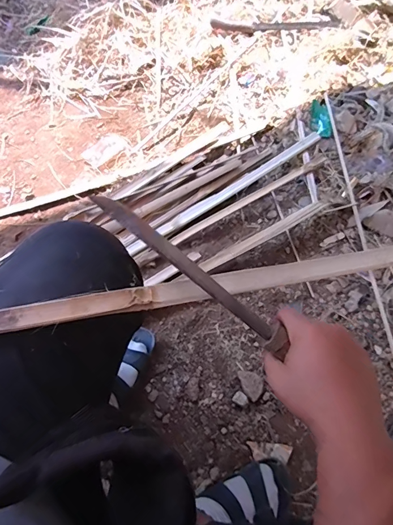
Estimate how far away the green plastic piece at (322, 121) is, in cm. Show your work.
Edges: (315, 99), (323, 138)
Physical size ≈ 10.8 cm
Apparent size = √((323 − 315)² + (138 − 99)²) = 40 px
Focal length ≈ 370 px
Distance from the camera = focal length × physical size ÷ apparent size = 370 × 10.8 ÷ 40 = 99.9 cm
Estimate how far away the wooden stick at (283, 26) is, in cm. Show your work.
Edges: (211, 25), (337, 26)
Physical size ≈ 38.7 cm
Apparent size = √((337 − 211)² + (26 − 25)²) = 126 px
Distance from the camera = focal length × physical size ÷ apparent size = 370 × 38.7 ÷ 126 = 113.6 cm
